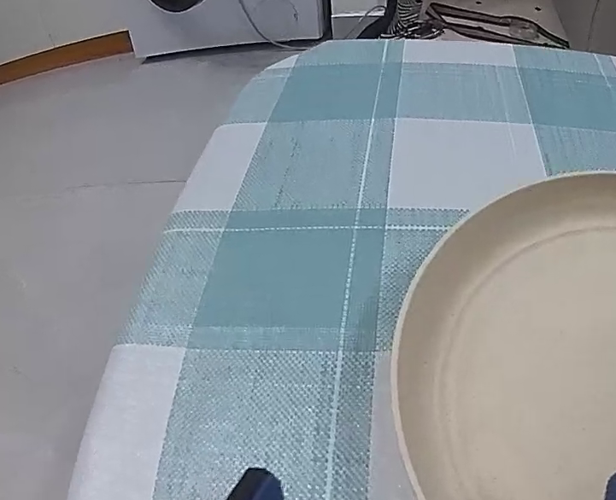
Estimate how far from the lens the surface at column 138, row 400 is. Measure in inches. ~7.3 inches
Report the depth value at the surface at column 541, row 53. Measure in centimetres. ~32.6 centimetres
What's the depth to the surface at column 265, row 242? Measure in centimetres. ~23.1 centimetres
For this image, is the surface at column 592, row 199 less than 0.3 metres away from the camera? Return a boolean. true
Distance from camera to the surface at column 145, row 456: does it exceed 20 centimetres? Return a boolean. false
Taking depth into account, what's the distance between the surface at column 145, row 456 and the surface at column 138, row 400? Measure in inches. ~0.9 inches
